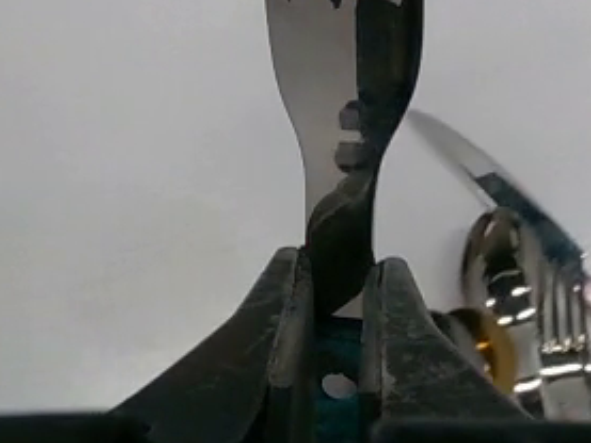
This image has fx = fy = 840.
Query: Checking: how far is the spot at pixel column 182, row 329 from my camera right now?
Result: ~0.389 m
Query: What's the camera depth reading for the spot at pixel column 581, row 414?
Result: ~0.367 m
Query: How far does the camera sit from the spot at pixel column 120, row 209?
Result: ~0.402 m
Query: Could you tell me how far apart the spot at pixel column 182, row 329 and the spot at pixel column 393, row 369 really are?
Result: ~0.306 m
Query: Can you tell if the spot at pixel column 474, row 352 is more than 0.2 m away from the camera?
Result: Yes
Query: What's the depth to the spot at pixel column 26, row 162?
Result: ~0.410 m
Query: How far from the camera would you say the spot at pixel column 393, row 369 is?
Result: ~0.091 m
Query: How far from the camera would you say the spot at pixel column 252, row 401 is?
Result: ~0.084 m
